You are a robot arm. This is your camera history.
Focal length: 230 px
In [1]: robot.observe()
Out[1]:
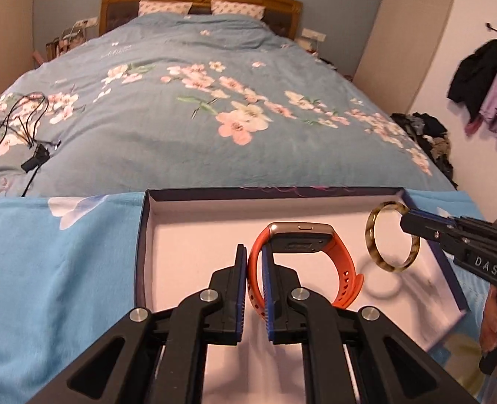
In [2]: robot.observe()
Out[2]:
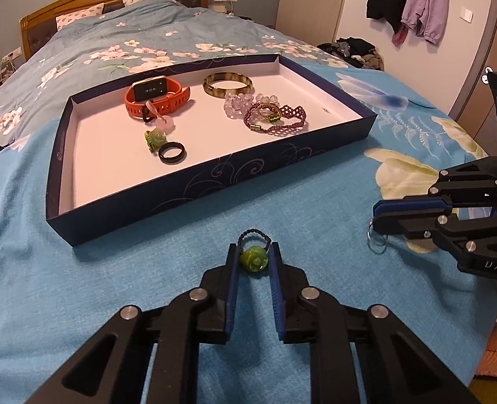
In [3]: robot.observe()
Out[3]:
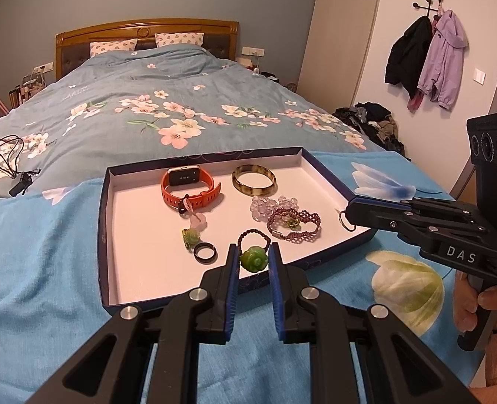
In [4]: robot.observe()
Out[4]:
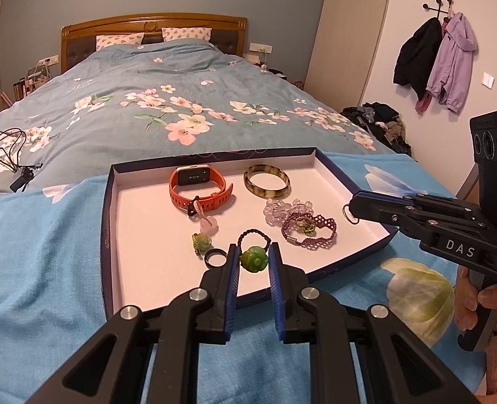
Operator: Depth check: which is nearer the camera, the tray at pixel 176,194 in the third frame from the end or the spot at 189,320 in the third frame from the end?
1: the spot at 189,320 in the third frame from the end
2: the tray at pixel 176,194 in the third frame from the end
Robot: 1
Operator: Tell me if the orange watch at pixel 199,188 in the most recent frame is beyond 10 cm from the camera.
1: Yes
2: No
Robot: 1
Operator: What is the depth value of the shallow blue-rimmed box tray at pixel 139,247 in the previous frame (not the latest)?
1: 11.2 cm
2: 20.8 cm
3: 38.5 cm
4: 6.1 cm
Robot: 2
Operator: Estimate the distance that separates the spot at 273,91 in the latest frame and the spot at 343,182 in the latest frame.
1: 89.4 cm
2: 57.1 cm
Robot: 1
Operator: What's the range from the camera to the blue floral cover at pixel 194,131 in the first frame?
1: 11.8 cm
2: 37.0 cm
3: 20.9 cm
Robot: 2
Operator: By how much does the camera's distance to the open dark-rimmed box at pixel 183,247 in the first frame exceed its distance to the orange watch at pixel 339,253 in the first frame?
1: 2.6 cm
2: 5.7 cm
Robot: 2
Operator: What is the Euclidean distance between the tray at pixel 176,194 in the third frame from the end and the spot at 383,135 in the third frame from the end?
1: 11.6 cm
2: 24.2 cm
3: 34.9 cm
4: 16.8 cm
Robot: 2
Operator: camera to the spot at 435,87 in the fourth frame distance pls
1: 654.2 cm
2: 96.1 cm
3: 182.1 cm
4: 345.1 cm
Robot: 2
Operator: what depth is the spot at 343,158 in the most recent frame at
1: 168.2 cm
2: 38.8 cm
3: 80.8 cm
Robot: 2
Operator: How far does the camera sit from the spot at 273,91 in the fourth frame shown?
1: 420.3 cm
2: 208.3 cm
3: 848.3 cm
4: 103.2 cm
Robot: 4
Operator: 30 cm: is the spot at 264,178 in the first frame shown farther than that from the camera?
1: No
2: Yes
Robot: 2
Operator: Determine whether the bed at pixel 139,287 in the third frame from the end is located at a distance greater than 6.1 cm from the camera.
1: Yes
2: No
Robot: 1
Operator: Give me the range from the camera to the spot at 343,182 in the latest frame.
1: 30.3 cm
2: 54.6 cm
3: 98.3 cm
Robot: 1
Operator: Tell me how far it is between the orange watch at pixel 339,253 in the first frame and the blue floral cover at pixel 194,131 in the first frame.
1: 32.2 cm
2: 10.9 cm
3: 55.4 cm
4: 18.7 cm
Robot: 1
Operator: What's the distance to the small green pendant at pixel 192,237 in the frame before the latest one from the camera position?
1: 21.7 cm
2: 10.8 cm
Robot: 1
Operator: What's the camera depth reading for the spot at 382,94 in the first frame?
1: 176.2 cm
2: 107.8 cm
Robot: 1
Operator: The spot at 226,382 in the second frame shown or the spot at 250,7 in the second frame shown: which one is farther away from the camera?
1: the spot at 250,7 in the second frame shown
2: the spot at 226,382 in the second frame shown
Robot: 1
